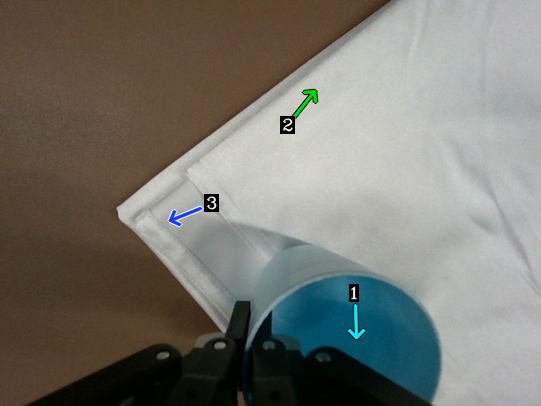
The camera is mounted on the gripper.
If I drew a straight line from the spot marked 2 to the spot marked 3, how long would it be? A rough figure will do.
123 millimeters or so.
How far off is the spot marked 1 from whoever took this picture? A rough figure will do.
It's about 192 millimeters away.
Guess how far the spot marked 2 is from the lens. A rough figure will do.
Around 212 millimeters.
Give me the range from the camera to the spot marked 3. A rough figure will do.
Depth: 203 millimeters.
